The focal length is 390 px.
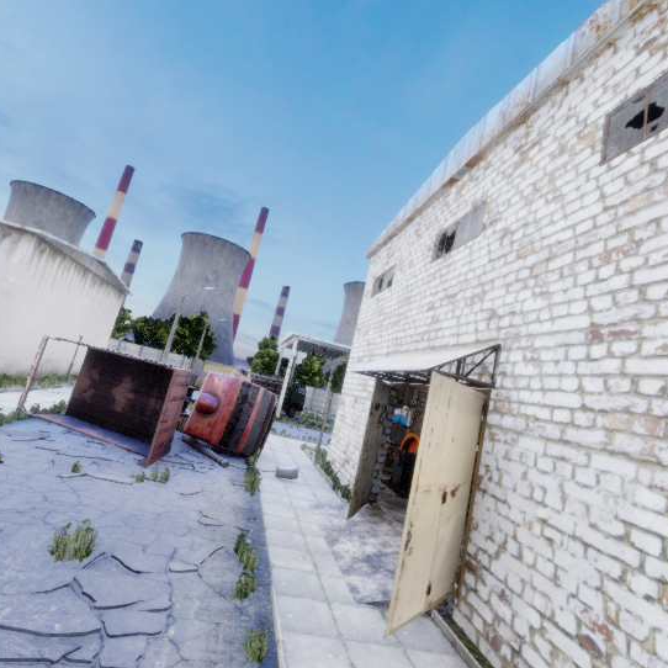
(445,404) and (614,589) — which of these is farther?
(445,404)

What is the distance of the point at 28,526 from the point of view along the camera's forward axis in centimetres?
701

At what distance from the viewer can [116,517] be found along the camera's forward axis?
842 cm

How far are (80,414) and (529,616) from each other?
654 inches

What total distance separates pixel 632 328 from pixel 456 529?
4721mm

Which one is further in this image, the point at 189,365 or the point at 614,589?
the point at 189,365

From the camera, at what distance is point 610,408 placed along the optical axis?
5.68 meters

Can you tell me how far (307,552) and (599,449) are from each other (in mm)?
6423

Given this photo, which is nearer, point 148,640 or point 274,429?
point 148,640

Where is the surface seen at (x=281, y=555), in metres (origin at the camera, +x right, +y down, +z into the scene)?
(-1.14, 4.71, 8.66)

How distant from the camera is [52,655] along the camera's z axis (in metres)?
4.51

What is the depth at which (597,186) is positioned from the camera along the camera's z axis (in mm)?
6856

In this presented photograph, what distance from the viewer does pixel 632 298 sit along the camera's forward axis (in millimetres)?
5723

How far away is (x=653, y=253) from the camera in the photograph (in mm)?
5572

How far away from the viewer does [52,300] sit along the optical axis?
23591 millimetres

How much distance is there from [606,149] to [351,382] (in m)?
13.6

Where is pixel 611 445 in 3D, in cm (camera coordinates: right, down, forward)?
(374, 149, 554)

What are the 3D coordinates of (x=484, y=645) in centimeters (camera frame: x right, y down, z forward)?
(249, 515, 691)

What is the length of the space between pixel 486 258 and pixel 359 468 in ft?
21.3

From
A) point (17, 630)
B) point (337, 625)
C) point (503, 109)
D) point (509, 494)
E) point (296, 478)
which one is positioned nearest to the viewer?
point (17, 630)

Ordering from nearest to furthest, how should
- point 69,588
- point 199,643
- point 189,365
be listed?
point 199,643 → point 69,588 → point 189,365

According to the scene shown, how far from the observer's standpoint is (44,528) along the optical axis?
284 inches

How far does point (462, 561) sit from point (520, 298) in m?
5.28
